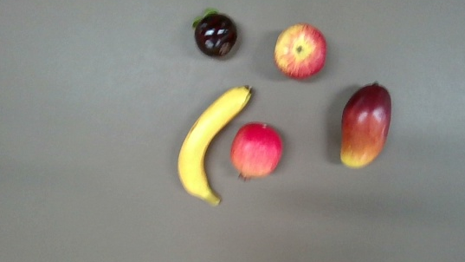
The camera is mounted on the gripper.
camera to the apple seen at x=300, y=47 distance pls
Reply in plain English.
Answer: Approximately 44 cm.
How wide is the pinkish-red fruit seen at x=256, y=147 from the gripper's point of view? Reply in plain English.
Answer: Probably around 7 cm.
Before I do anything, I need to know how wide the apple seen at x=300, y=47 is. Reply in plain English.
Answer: That'd be about 7 cm.
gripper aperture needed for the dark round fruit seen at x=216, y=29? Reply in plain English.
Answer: Close to 6 cm.
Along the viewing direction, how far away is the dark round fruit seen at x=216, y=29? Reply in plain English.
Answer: The depth is 46 cm.
